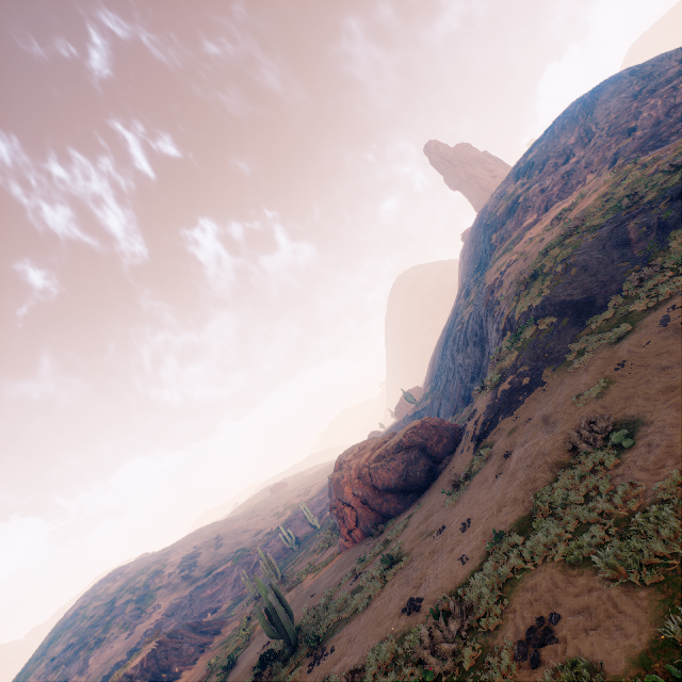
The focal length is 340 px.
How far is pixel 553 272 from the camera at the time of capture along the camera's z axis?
798 inches

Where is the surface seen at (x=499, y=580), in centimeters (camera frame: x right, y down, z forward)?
(339, 513, 731)

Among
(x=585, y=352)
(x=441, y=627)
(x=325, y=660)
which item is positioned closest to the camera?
(x=441, y=627)

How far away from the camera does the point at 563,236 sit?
78.7 feet

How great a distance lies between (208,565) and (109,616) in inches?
637

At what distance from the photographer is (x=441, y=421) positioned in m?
21.6

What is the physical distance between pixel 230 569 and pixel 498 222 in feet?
223

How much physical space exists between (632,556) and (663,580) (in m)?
0.52

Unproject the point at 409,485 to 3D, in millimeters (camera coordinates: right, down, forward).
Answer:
(4034, 8475, 20016)

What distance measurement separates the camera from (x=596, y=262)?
17.9 metres

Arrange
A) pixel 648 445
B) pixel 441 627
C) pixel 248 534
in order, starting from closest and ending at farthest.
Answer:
pixel 441 627
pixel 648 445
pixel 248 534

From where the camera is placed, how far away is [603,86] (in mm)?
46312

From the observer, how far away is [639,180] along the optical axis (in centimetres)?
2222

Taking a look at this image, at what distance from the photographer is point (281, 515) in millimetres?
68562

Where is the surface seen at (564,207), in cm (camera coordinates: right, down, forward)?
(2220, -1330, 3391)

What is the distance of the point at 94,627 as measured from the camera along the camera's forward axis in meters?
54.4

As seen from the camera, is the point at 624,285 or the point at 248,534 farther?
the point at 248,534

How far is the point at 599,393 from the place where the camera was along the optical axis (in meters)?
11.1

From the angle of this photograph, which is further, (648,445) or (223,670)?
(223,670)

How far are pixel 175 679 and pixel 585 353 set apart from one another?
3405 centimetres

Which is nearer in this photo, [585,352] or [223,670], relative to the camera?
[585,352]

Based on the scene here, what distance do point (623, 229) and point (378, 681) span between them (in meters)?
22.2

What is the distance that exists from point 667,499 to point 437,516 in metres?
9.61
